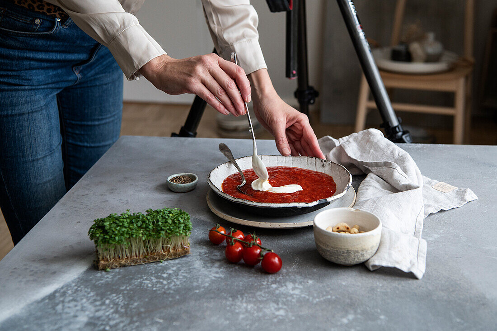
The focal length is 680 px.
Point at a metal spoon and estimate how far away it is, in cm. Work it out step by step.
Location: (255, 157)
Endpoints: (233, 52), (263, 179)
Span in pixels = √((263 − 233)² + (179 − 52)²) = 130 px
Actual span ≈ 21.3 cm
Distance from the camera = focal length × actual span / span in pixels = 680 × 21.3 / 130 = 111.4 cm
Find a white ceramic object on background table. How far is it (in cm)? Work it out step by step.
Location: (412, 66)
Endpoints: (374, 59), (452, 65)
Span in pixels = √((452 − 374)² + (65 − 59)²) = 78 px
Actual span ≈ 26.4 cm
Distance from the camera = focal length × actual span / span in pixels = 680 × 26.4 / 78 = 230.2 cm
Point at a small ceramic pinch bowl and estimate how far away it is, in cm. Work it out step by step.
Location: (348, 241)
Endpoints: (314, 234), (380, 237)
Span in pixels = √((380 − 314)² + (237 − 234)²) = 66 px
Actual span ≈ 9.0 cm
Distance from the camera = focal length × actual span / span in pixels = 680 × 9.0 / 66 = 92.7 cm
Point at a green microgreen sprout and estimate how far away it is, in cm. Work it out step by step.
Location: (140, 233)
Endpoints: (91, 238), (191, 227)
Span in pixels = √((191 − 91)² + (238 − 227)²) = 101 px
Actual span ≈ 13.8 cm
Distance from the camera = focal length × actual span / span in pixels = 680 × 13.8 / 101 = 92.9 cm
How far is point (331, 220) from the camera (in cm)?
96.7
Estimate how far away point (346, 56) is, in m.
2.88
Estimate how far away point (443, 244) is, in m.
0.98
